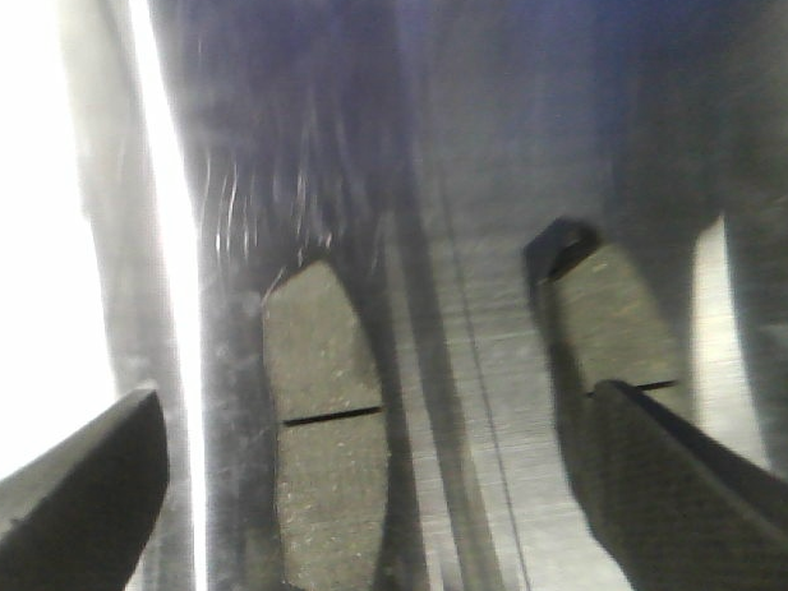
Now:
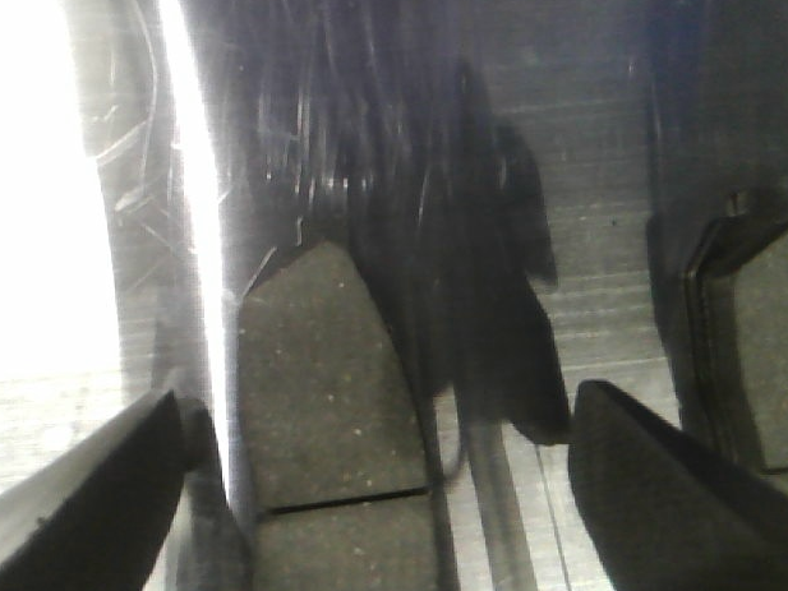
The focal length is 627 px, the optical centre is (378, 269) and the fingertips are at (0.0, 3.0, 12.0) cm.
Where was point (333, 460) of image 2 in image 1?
[325, 390]
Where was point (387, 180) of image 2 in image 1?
[355, 226]
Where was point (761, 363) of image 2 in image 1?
[581, 330]
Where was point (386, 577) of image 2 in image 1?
[358, 460]
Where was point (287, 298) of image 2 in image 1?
[295, 295]
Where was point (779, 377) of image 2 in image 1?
[591, 338]
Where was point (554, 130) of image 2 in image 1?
[458, 195]
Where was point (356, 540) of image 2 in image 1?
[340, 438]
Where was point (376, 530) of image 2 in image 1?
[351, 432]
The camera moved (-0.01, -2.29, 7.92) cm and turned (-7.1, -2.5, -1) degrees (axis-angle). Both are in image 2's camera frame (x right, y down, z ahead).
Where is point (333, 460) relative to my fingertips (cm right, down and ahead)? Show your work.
Same point in image 1: (325, 390)
Lens distortion: small
Without the rotation = (325, 390) rotated by (7.1, 2.5, 1) degrees = (352, 310)
Parallax in y = 310 - 460 = -150 px
Pixels from centre = 310 - 269 = 41 px
Depth = (focal length * move down - pixels from centre * move ahead) / parallax = (627 * (-2.29) - 41 * 7.92) / (-150) = (-1435.83 - 324.72) / (-150) = -1760.55 / (-150) = 11.7 cm
Right of the camera = (x - centre x) * depth / focal length = (333 - 378) * 11.7 / 627 = -0.8 cm
Down from the camera = (y - centre y) * depth / focal length = (460 - 269) * 11.7 / 627 = 3.6 cm
Offset = (right, down, depth) - fingertips = (-0.8, 3.6, 11.7) - (0.0, 3.0, 12.0) = (-0.8, 0.6, -0.3) cm
Would closing now pinch that exact spot? yes
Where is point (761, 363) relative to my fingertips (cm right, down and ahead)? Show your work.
Same point in image 1: (581, 330)
Lens distortion: small
Without the rotation = (581, 330) rotated by (7.1, 2.5, 1) degrees = (610, 256)
Parallax in x = 610 - 761 = -151 px
Pixels from centre = 610 - 378 = 232 px
Depth = (focal length * move right - pixels from centre * move ahead) / parallax = (627 * (-0.01) - 232 * 7.92) / (-151) = (-6.27 - 1837.44) / (-151) = -1843.71 / (-151) = 12.2 cm
Right of the camera = (x - centre x) * depth / focal length = (761 - 378) * 12.2 / 627 = 7.5 cm
Down from the camera = (y - centre y) * depth / focal length = (363 - 269) * 12.2 / 627 = 1.8 cm
Offset = (right, down, depth) - fingertips = (7.5, 1.8, 12.2) - (0.0, 3.0, 12.0) = (7.5, -1.2, 0.2) cm
Would closing now pinch that exact spot? no
